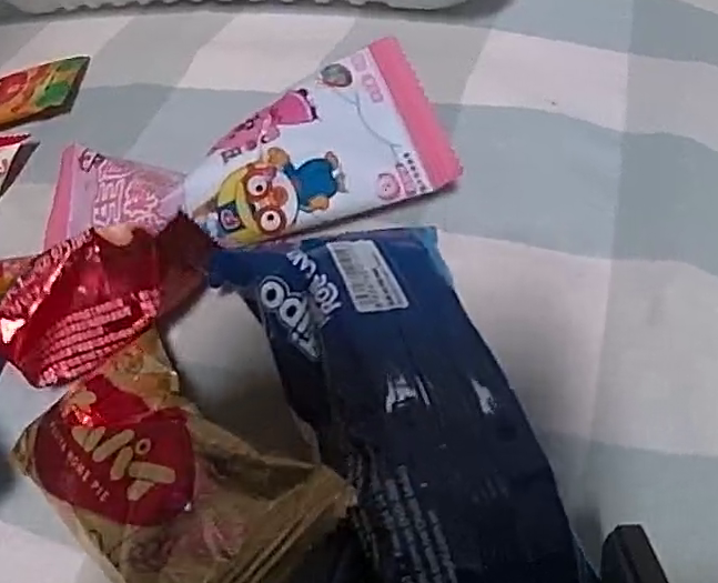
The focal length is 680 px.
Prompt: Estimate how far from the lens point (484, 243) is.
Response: 18.1 cm

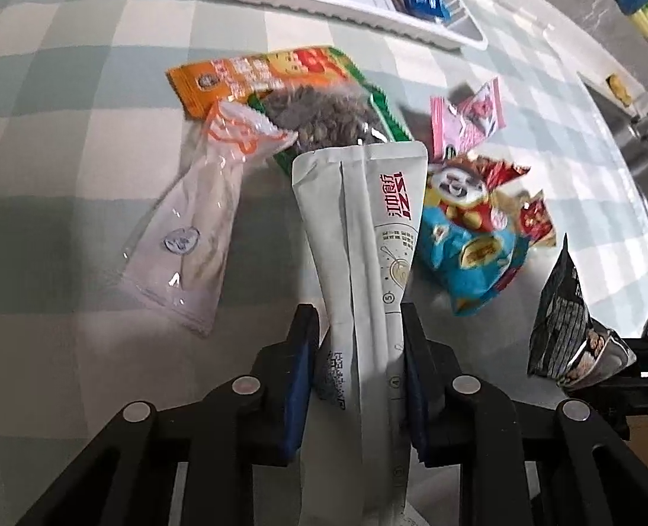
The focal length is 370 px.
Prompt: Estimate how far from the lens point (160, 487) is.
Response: 6.3 cm

